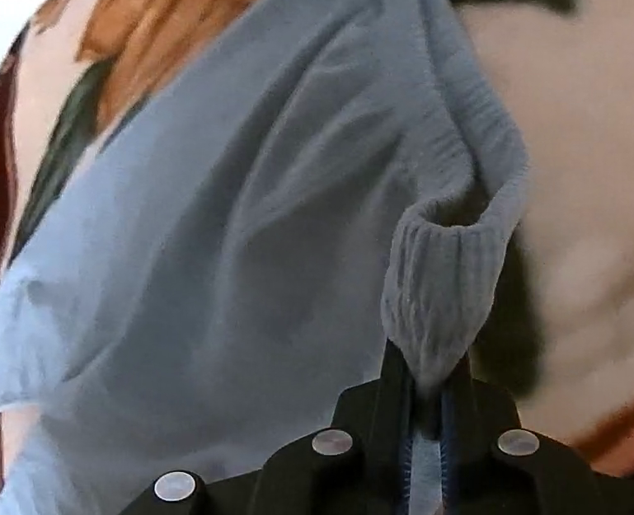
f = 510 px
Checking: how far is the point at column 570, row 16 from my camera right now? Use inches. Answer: Roughly 6.9 inches.
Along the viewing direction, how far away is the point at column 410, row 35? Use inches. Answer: Roughly 8.3 inches.
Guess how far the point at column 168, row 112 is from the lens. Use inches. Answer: Roughly 13.1 inches.
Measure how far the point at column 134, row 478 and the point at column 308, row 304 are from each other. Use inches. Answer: Roughly 6.5 inches.
